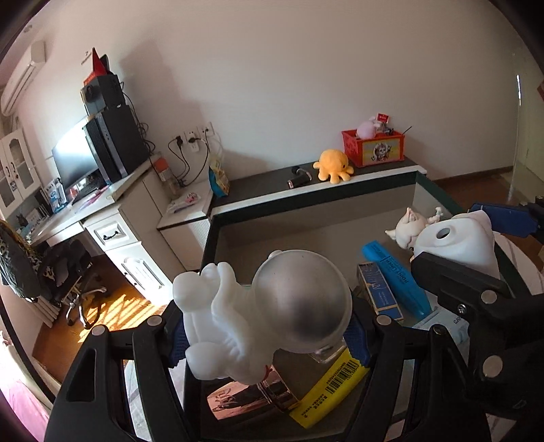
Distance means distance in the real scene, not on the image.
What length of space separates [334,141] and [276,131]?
1.182 feet

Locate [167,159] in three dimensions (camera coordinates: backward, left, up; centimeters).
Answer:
(-112.3, 60.1, 39.0)

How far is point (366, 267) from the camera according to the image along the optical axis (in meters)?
0.182

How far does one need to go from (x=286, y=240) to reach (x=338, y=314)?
18.8 cm

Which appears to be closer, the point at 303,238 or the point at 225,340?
the point at 225,340

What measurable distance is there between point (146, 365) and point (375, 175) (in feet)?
3.606

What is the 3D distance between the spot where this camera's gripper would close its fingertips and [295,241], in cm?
13.1

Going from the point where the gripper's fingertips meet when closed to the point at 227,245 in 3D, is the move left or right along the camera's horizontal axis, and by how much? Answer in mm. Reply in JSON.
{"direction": "left", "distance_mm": 48}

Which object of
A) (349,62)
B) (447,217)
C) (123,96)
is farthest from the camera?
(349,62)

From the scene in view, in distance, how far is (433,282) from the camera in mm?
69

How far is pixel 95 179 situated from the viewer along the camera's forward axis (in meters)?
1.043

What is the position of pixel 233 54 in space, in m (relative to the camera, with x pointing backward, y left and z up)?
(-0.832, 0.176, 0.898)

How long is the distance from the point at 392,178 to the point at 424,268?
19.6 cm

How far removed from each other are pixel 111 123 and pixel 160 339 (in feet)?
3.600

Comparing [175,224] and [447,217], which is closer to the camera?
[447,217]

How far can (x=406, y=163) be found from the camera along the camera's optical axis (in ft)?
3.150

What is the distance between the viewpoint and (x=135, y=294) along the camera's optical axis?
47.74 inches

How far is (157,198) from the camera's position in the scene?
1.027 metres

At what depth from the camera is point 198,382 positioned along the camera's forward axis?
0.345 feet

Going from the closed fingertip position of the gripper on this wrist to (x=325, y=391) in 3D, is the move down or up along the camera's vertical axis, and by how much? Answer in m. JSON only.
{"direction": "down", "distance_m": 0.083}

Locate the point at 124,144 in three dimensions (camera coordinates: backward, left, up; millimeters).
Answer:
(-826, 721, 403)

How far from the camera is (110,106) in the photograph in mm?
712

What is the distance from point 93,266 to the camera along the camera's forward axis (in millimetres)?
1535

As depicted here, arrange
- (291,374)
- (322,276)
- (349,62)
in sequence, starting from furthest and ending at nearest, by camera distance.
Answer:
1. (349,62)
2. (291,374)
3. (322,276)

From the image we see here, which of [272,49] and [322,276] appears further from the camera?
[272,49]

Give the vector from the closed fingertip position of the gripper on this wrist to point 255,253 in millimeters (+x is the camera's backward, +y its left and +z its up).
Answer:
(-123, 14, -2)

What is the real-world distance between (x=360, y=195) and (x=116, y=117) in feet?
3.712
